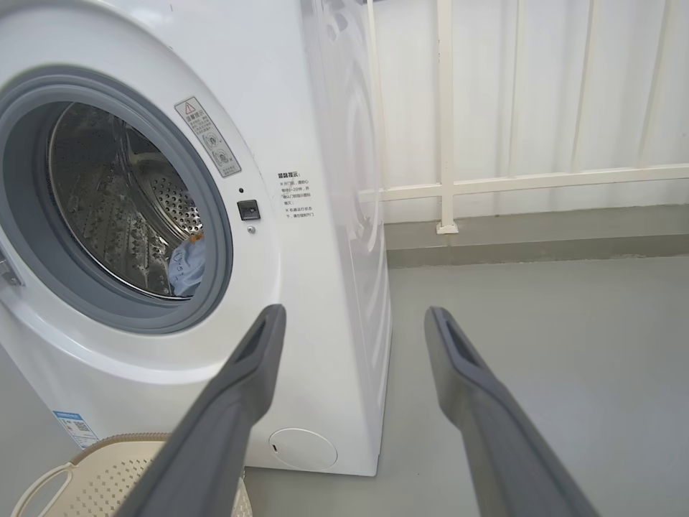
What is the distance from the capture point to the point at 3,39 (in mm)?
321

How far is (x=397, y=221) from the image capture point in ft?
3.757

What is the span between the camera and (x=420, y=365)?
2.377 feet

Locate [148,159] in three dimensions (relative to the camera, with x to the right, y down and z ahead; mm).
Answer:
(-384, -195, 678)

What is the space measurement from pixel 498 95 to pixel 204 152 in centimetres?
90.2

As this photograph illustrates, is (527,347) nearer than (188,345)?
No

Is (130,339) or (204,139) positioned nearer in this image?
(204,139)

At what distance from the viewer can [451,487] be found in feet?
1.647

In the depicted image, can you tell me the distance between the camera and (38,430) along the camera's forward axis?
715 mm

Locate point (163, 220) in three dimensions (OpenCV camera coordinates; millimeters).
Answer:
(-369, -77, 711)

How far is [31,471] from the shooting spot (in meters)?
0.628

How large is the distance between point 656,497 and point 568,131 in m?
0.889

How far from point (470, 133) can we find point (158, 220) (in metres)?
0.849

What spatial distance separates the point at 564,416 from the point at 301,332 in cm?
47.9

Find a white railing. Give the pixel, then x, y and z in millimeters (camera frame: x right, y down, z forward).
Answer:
[531,182], at (542, -222, 1016)

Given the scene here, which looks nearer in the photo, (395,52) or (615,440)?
(615,440)

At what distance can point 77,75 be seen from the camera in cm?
33.2

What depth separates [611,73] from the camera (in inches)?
35.56
